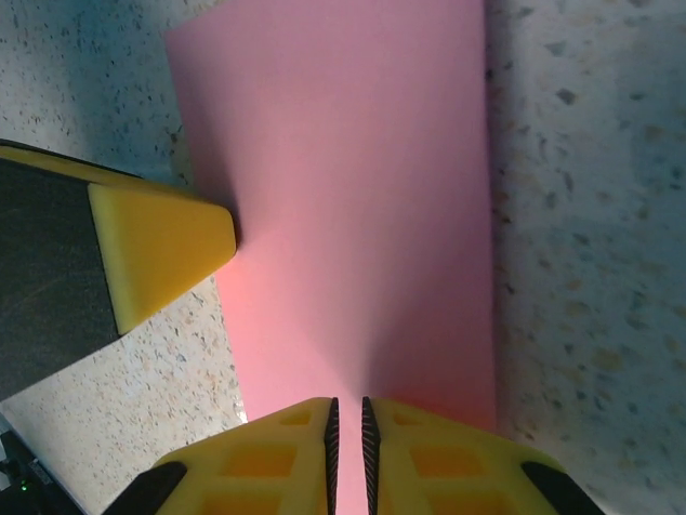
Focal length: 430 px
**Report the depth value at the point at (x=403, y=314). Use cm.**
9.4 cm.

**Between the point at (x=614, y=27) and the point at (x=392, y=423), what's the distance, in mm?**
71 mm.

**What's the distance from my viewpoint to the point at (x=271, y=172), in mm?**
110 mm.

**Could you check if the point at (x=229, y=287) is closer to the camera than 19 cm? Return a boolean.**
True

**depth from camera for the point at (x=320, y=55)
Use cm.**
9.2 cm.

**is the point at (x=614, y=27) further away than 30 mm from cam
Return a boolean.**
True

